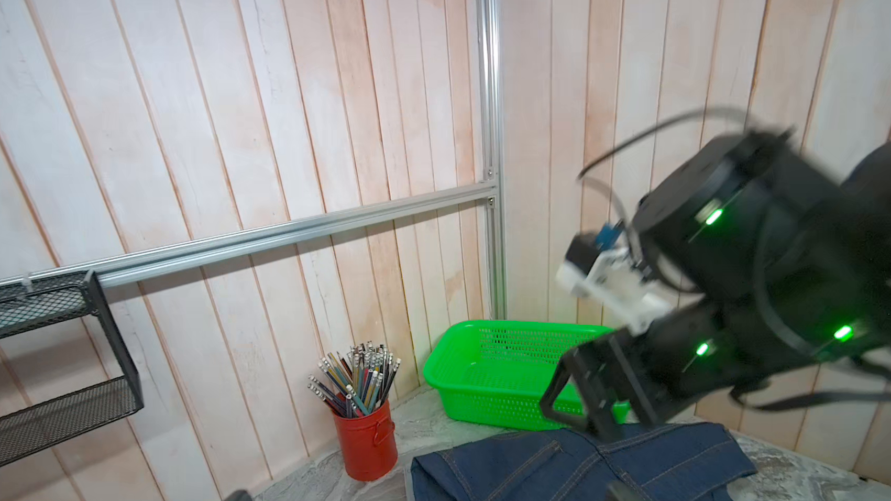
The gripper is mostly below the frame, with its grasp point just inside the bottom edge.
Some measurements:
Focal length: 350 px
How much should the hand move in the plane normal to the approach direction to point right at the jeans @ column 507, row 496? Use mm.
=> 92 mm right and 289 mm down
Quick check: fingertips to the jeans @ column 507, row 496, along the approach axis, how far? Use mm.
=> approx. 209 mm
